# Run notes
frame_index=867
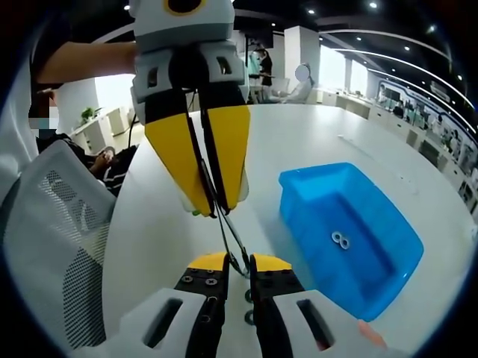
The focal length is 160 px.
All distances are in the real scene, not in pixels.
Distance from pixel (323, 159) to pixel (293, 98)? ~190.0 cm
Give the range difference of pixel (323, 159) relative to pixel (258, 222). ~11.3 cm
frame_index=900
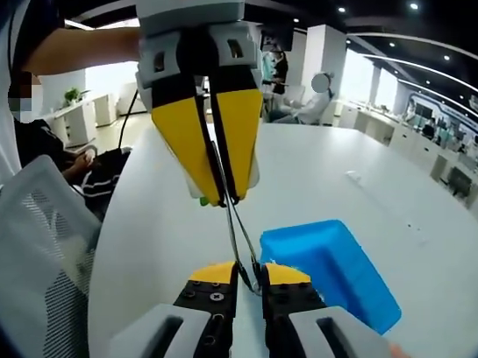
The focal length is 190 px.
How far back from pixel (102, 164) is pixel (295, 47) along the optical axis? ~257.5 cm
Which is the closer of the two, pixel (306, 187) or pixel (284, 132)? Pixel (306, 187)
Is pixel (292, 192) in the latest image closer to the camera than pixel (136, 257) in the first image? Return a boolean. False
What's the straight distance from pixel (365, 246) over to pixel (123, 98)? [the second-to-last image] ~466.8 cm
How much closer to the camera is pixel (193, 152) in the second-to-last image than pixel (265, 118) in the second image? 234.5 cm
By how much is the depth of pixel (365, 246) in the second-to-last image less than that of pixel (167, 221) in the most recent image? 14.3 cm
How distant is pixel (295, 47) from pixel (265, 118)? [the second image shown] ~254.4 cm
